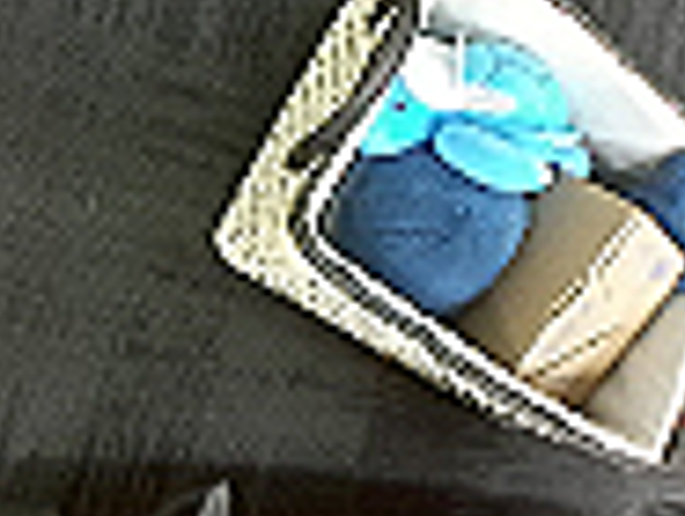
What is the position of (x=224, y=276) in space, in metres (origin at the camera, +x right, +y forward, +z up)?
(-0.104, 0.578, -0.016)

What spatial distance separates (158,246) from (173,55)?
0.17m

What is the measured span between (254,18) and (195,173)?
0.15 metres

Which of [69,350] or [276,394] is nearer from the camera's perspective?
[69,350]

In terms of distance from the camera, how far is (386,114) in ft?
1.67

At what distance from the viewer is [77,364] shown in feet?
1.72

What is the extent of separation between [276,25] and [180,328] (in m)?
0.29

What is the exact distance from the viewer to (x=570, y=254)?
0.53 meters

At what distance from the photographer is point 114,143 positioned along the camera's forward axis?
53.7 centimetres

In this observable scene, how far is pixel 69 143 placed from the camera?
52.1 centimetres

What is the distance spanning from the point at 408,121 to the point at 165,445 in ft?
1.10

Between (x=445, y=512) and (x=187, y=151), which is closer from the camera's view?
(x=187, y=151)

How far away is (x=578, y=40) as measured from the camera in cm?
54.3

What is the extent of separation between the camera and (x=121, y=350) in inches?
21.21

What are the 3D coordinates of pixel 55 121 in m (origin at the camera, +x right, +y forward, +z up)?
(-0.231, 0.517, 0.110)

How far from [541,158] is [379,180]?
0.409 feet

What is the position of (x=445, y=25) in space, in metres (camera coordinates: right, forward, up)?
(0.089, 0.575, 0.203)

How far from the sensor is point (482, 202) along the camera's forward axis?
0.51 metres

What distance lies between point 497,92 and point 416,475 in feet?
1.24

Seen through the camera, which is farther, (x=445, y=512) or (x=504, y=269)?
(x=445, y=512)

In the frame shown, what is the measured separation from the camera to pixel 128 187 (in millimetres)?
542
